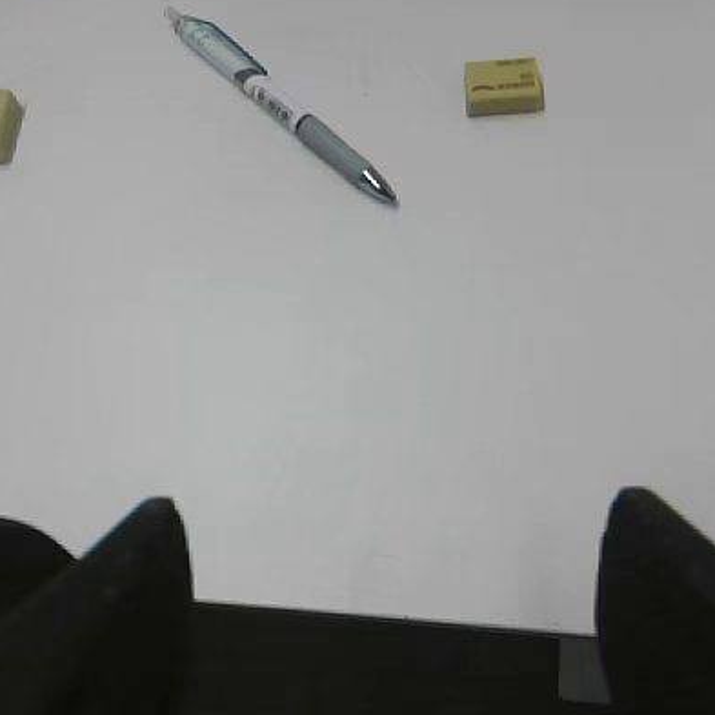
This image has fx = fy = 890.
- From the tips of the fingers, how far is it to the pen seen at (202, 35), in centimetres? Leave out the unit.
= 34.6
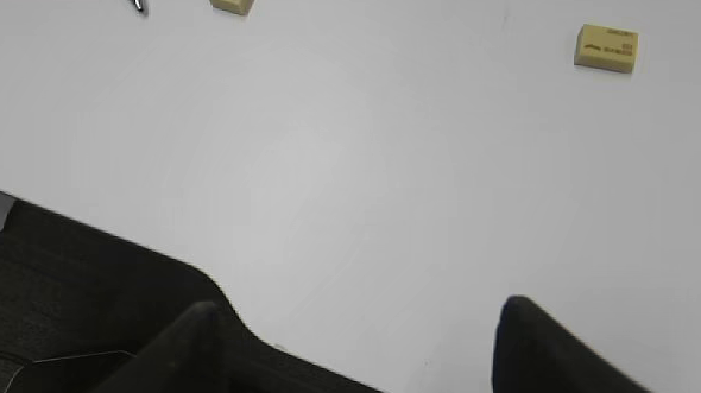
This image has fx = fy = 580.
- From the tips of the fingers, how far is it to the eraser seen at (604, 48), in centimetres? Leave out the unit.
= 28.6
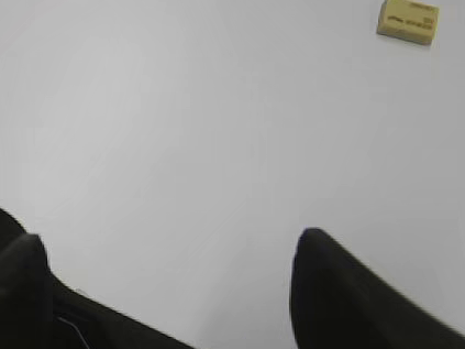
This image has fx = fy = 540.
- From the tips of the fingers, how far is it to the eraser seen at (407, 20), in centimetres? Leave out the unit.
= 27.0
